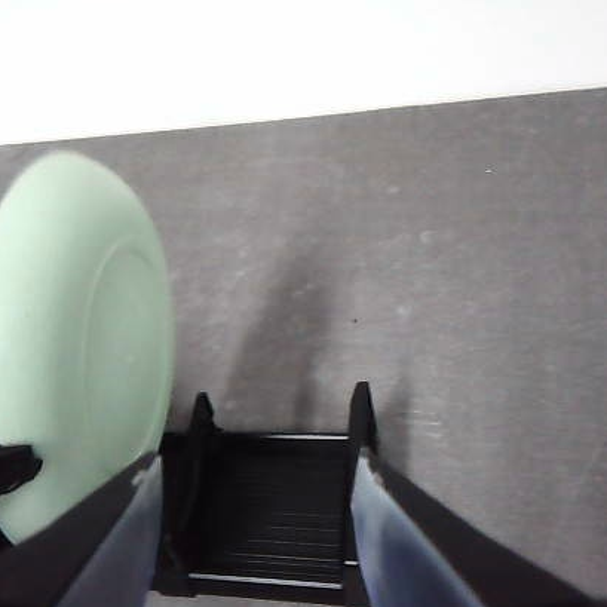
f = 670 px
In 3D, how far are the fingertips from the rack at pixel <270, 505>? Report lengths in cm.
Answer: 35.0 centimetres.
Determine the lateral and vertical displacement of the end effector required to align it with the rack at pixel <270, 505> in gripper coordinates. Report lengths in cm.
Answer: 0.7 centimetres right, 20.2 centimetres down.
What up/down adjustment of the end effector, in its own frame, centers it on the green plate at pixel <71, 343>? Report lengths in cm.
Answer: 3.7 centimetres down.
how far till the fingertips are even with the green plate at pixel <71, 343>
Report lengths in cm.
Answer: 17.1 centimetres.
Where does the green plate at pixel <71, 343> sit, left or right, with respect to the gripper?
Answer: Left.
